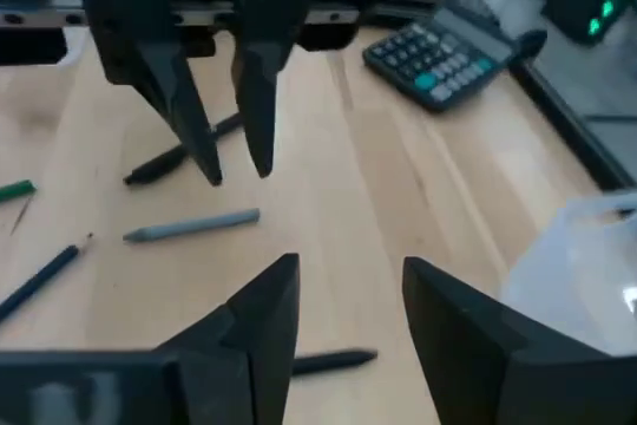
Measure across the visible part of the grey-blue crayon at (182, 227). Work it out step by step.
Real size ≈ 8.9 cm
Edges: (124, 238), (259, 215)
Size in the image = sqrt((259 - 124)^2 + (238 - 215)^2) = 137 px
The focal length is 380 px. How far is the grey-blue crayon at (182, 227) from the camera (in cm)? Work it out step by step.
Depth = focal length * real size / size in the image = 380 * 8.9 / 137 = 24.7 cm
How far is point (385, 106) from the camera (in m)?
0.39
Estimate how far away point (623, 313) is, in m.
0.27
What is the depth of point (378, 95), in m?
0.40
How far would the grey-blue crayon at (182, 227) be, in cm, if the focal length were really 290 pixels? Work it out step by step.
Depth = focal length * real size / size in the image = 290 * 8.9 / 137 = 18.8 cm
